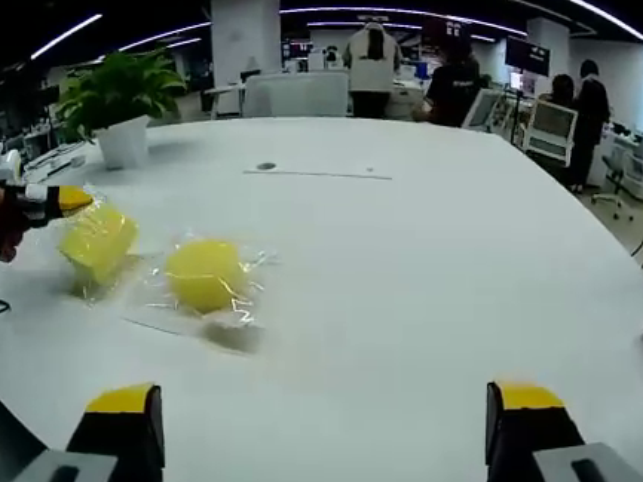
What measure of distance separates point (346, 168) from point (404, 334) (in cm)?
40.8

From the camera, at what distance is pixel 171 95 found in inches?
29.21

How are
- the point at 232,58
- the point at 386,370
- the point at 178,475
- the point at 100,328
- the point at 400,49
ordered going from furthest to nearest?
the point at 232,58 → the point at 400,49 → the point at 100,328 → the point at 386,370 → the point at 178,475

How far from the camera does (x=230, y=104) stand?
13.614 ft

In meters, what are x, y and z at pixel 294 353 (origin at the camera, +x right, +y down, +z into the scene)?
(-0.022, 0.092, 0.242)

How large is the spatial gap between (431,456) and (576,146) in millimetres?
3375

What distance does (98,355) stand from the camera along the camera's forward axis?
0.227m

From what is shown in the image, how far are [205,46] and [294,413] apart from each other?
5926 millimetres

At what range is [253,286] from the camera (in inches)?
12.23

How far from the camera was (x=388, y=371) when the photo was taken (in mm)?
225

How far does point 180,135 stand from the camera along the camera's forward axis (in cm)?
97.8

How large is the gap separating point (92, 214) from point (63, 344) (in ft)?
0.547

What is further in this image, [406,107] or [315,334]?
[406,107]

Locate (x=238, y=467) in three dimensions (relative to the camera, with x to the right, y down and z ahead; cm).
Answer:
(-5.5, 14.7, 15.8)

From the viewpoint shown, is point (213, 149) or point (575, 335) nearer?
point (575, 335)

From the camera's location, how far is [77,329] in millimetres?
249

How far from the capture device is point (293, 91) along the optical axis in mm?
1154

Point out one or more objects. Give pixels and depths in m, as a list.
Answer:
- white bench [440, 346]: 0.242 m
- squarish block [98, 241]: 0.305 m
- rounder block [207, 273]: 0.275 m
